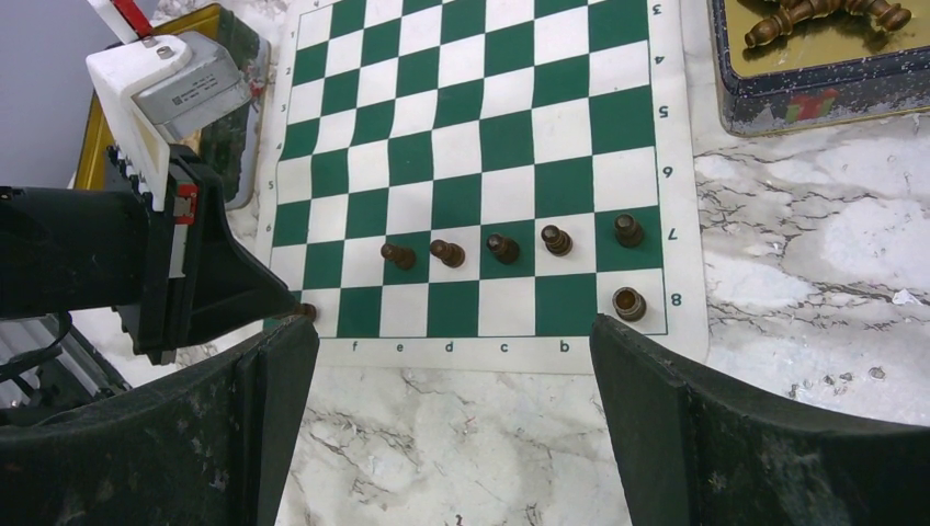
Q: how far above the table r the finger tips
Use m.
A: 0.148 m
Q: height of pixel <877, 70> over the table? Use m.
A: 0.047 m
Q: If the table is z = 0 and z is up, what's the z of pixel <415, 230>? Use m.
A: 0.000 m
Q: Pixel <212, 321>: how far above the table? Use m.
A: 0.090 m
